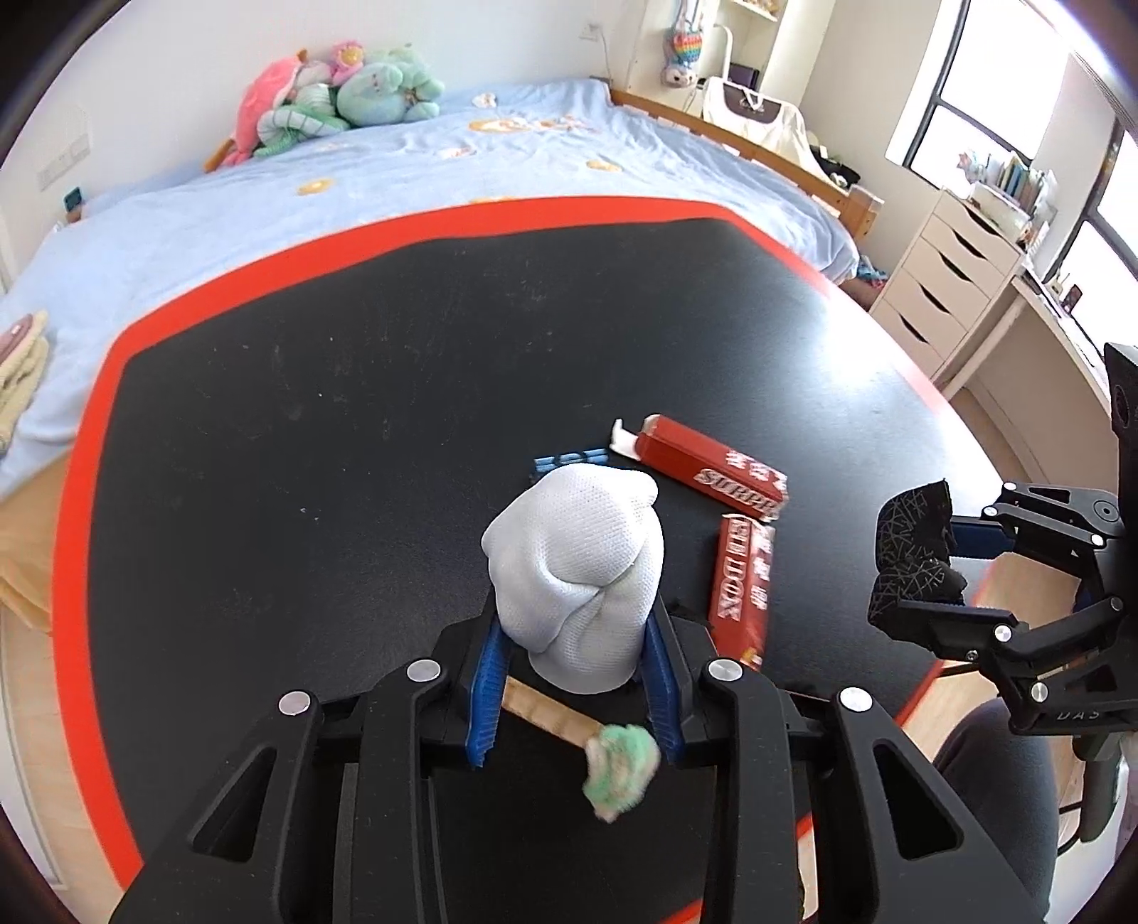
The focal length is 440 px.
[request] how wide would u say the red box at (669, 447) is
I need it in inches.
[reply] 1.1 in
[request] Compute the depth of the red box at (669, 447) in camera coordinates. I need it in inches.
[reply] 8.2 in
